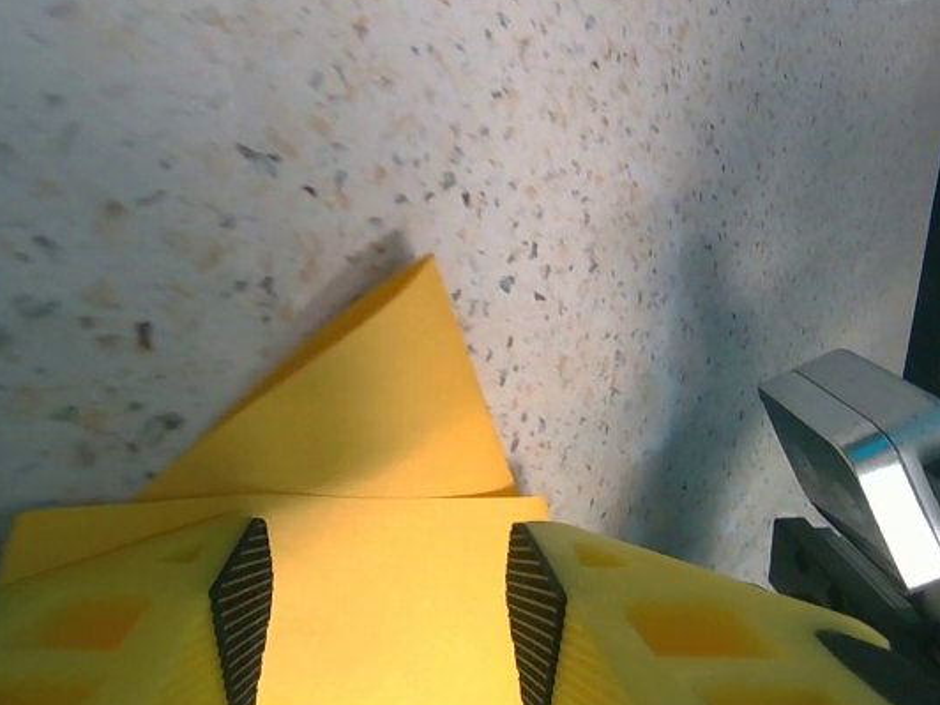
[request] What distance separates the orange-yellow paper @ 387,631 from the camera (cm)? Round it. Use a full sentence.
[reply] Relative to the camera, the orange-yellow paper @ 387,631 sits at a depth of 12 cm.
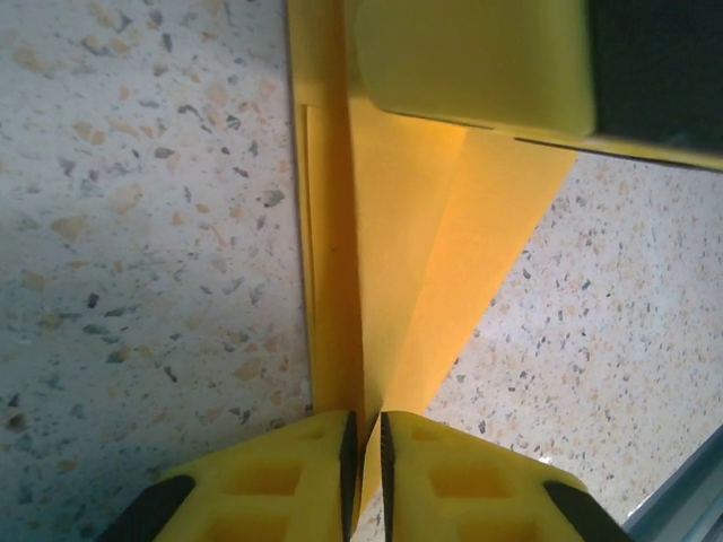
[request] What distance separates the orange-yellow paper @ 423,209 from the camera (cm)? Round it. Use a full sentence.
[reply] Relative to the camera, the orange-yellow paper sits at a depth of 10 cm.
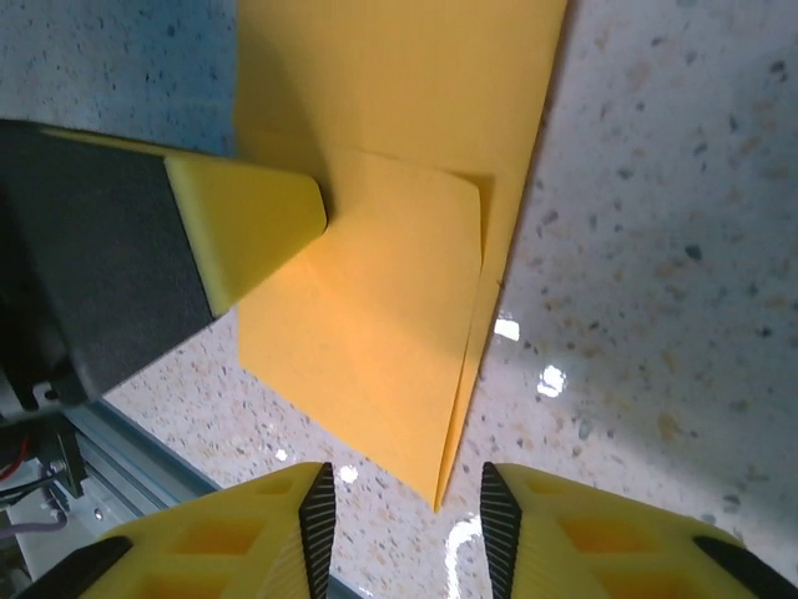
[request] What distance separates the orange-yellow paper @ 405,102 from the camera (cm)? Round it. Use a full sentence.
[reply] Relative to the camera, the orange-yellow paper sits at a depth of 11 cm.
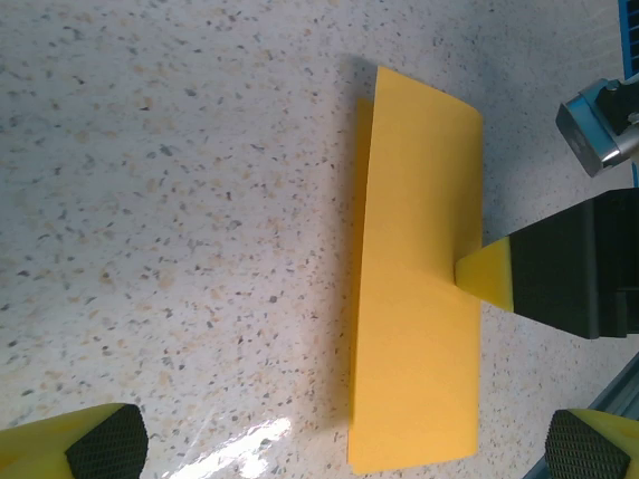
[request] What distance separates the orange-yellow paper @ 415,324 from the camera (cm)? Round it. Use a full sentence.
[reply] Relative to the camera, the orange-yellow paper sits at a depth of 22 cm.
